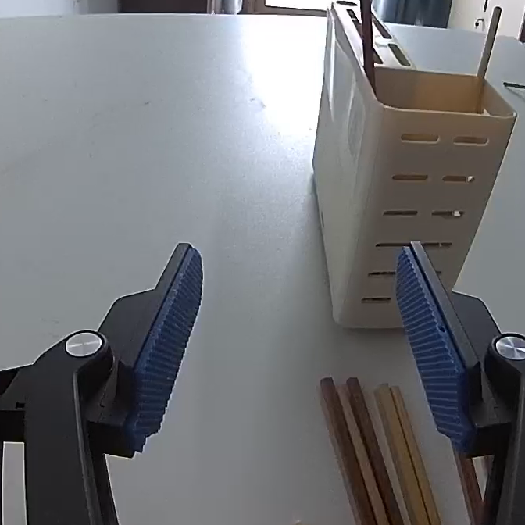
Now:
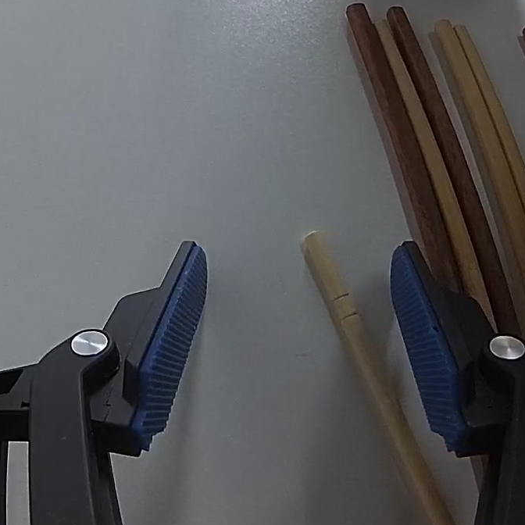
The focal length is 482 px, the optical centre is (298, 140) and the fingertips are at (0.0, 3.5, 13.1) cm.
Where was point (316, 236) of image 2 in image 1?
[301, 523]
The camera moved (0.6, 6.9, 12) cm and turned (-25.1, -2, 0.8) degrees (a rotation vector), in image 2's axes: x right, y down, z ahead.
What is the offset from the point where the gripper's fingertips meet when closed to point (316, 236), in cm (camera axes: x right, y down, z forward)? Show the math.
In image 1: (301, 523)
Lens distortion: too large to triangulate
Estimated depth ~ 12.9 cm
Right of the camera = (x - centre x) * depth / focal length = (316 - 298) * 12.9 / 482 = 0.5 cm
Down from the camera = (y - centre y) * depth / focal length = (236 - 140) * 12.9 / 482 = 2.6 cm
From the fingertips = (right, down, depth) - fingertips = (0.5, 2.6, 12.9) - (0.0, 3.5, 13.1) = (0.5, -0.9, -0.2) cm
Between the fingers? yes
